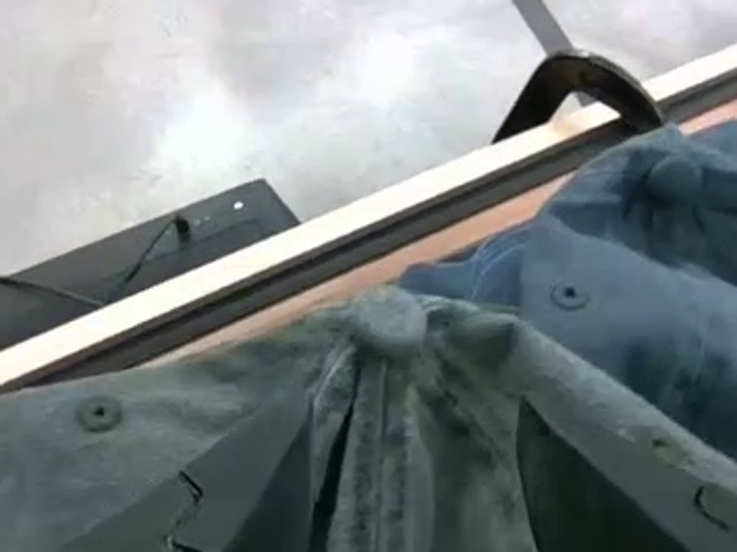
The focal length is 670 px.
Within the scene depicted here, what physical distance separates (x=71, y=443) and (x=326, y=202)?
1.278 metres

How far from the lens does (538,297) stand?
162 millimetres

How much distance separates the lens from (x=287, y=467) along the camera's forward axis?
0.267 feet

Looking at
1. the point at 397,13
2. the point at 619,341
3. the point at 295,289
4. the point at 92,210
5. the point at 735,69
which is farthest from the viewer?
the point at 397,13

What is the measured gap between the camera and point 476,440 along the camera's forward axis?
0.135 meters

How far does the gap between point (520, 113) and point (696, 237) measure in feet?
1.284

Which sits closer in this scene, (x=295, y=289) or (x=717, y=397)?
(x=717, y=397)

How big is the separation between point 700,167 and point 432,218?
0.293 m

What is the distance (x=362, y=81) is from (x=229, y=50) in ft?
0.987

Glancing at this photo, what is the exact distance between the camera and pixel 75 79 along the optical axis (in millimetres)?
1435

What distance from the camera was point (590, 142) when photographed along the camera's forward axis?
0.515 m

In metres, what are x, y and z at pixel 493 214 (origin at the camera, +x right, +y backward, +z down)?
(0.090, -0.493, -0.044)

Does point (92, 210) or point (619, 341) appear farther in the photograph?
point (92, 210)

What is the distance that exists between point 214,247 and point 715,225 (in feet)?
2.233

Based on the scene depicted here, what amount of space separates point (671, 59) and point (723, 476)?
69.92 inches

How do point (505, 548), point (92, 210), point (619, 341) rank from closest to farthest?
point (505, 548) < point (619, 341) < point (92, 210)

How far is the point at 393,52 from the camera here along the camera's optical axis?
5.123 feet

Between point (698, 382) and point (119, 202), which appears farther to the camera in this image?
point (119, 202)

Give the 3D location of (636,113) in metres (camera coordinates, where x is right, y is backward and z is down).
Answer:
(0.199, -0.509, -0.120)

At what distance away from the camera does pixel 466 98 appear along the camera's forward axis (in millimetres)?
1543

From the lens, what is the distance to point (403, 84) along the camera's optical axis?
153.5 centimetres

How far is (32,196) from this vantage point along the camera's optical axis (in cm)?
132.9

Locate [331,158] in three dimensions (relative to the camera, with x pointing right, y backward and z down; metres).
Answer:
(-0.080, -1.443, -0.247)
